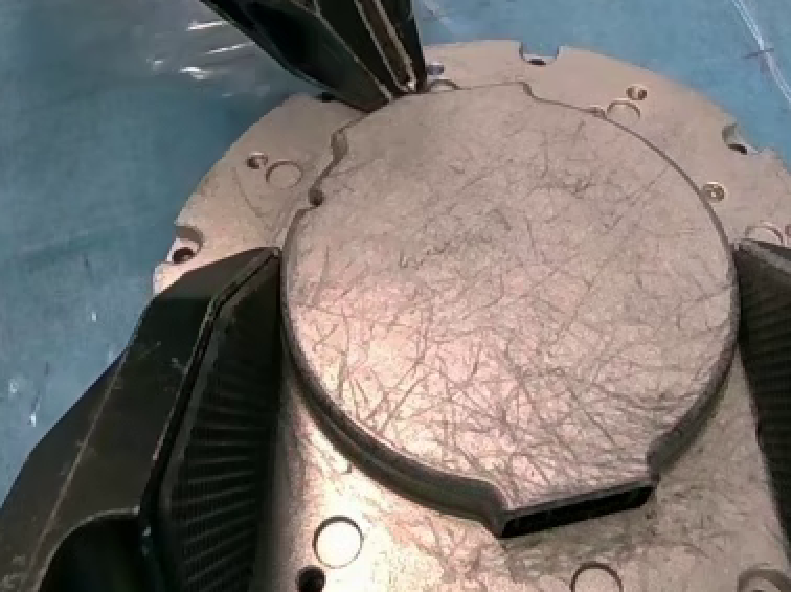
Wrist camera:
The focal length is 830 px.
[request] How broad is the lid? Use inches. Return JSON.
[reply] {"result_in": 2.0}
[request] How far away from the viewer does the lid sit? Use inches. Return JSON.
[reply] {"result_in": 3.7}
